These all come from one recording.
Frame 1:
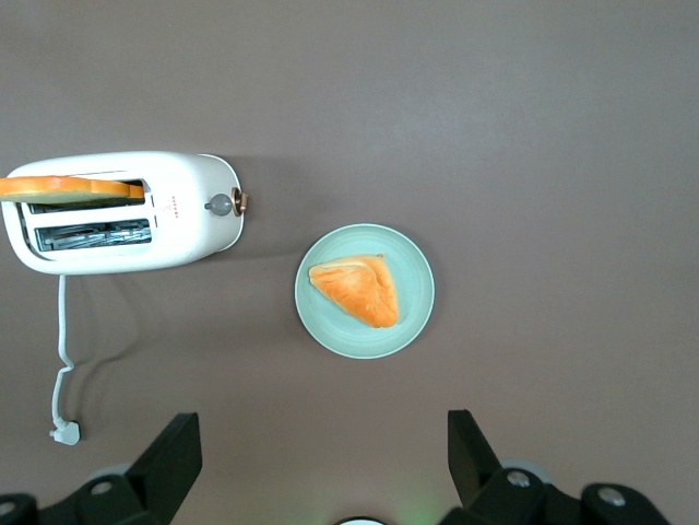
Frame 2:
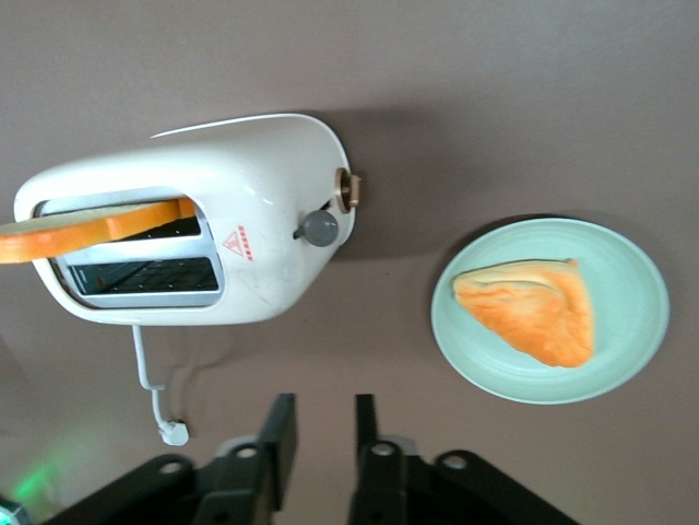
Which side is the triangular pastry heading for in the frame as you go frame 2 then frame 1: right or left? left
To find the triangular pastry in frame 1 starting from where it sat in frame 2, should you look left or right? left
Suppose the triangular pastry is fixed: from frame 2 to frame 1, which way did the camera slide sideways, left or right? right
